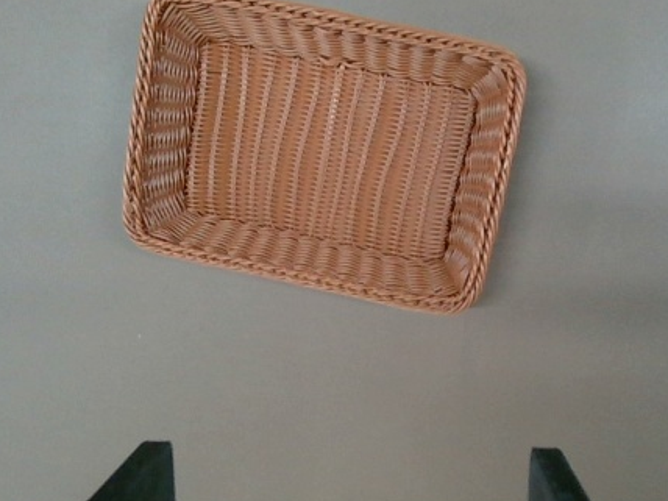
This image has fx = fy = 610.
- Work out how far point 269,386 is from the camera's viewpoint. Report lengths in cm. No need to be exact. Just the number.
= 65
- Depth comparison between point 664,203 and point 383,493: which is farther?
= point 383,493
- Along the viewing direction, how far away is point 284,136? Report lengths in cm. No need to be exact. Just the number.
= 61
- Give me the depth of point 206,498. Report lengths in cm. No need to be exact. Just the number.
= 68
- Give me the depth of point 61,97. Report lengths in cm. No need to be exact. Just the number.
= 63
